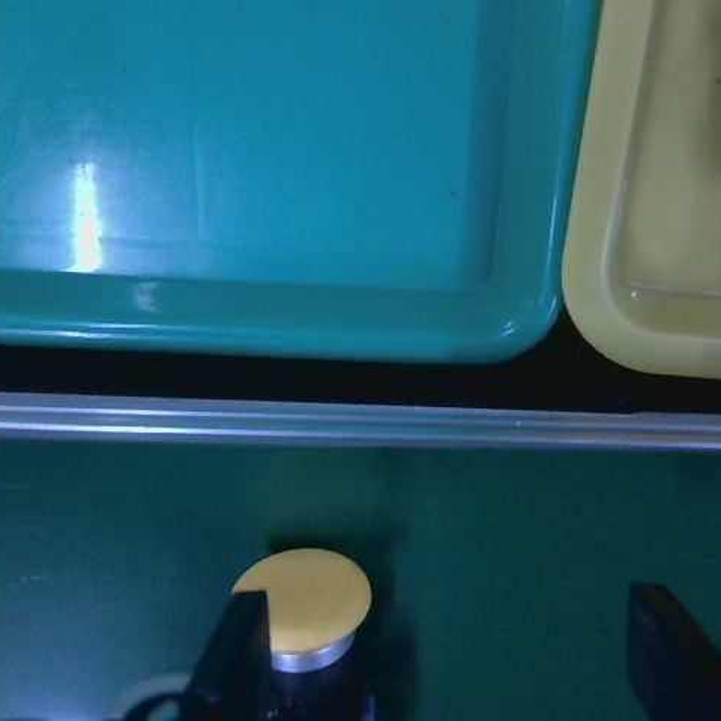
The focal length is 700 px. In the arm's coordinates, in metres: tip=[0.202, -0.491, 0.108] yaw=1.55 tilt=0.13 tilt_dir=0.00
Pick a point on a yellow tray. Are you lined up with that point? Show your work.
Yellow tray: pixel (699, 274)
Spot straight below the gripper: (433, 524)
Gap right in the picture ≈ 0.100 m
Gap up in the picture ≈ 0.063 m
Picture right, in the arm's axes = (cos(yaw), sin(yaw)) = (cos(1.55), sin(1.55)) = (0.021, 1.000)
Picture up, in the arm's axes = (-sin(yaw), cos(yaw)) = (-1.000, 0.021)
Move = gap right * picture right + gap up * picture up = 0.100 * (0.021, 1.000) + 0.063 * (-1.000, 0.021) = (-0.061, 0.101) m
Goal = tip + move = (0.202, -0.491) + (-0.061, 0.101) = (0.141, -0.390) m
Length of the move = sqrt((-0.061)^2 + 0.101^2) = 0.118 m
Lined up (within 0.02 m)? 0.118 >= 0.02, so no
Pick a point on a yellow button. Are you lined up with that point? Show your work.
Yellow button: pixel (319, 592)
Spot straight below the gripper: (433, 524)
Gap right in the picture ≈ -0.033 m
Gap up in the picture ≈ -0.013 m
Picture right, in the arm's axes = (cos(yaw), sin(yaw)) = (cos(1.55), sin(1.55)) = (0.021, 1.000)
Picture up, in the arm's axes = (-sin(yaw), cos(yaw)) = (-1.000, 0.021)
Move = gap right * picture right + gap up * picture up = -0.033 * (0.021, 1.000) + (-0.013) * (-1.000, 0.021) = (0.012, -0.033) m
Goal = tip + move = (0.202, -0.491) + (0.012, -0.033) = (0.214, -0.524) m
Length of the move = sqrt(0.012^2 + (-0.033)^2) = 0.035 m
Lined up (within 0.02 m)? 0.035 >= 0.02, so no
